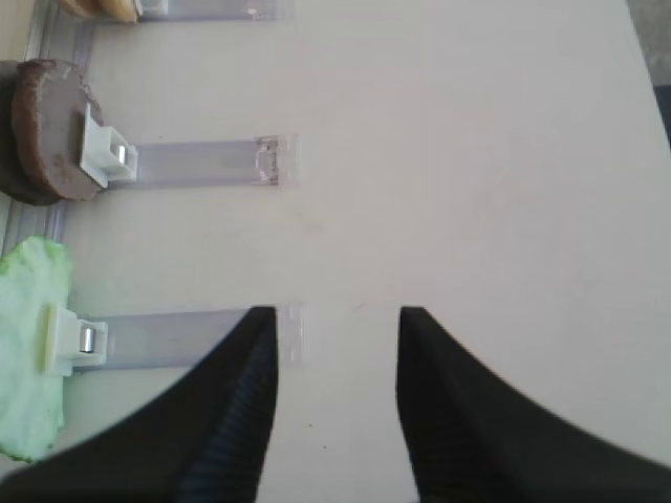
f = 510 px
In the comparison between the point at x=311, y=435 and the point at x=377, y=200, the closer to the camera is the point at x=311, y=435.
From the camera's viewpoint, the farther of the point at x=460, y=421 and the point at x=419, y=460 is the point at x=419, y=460.
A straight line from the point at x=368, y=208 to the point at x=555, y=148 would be 5.7 inches long.
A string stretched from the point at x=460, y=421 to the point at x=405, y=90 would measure 13.9 inches.
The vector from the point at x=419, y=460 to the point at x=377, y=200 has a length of 10.8 inches.
